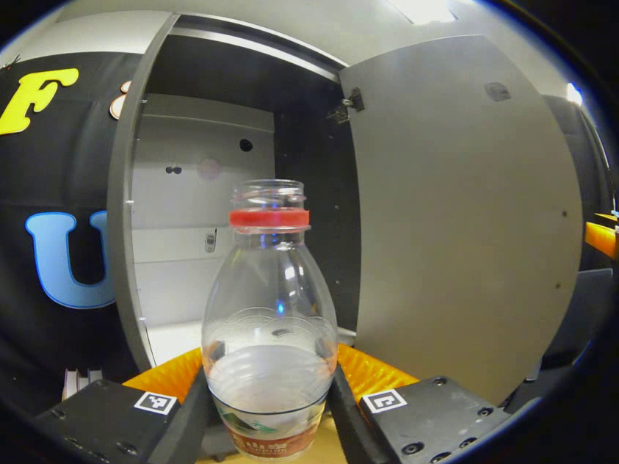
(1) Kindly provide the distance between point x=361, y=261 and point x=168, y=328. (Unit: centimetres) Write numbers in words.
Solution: forty-two centimetres
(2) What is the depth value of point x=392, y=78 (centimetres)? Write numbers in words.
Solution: thirty-one centimetres
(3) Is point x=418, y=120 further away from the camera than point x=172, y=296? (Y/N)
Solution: N
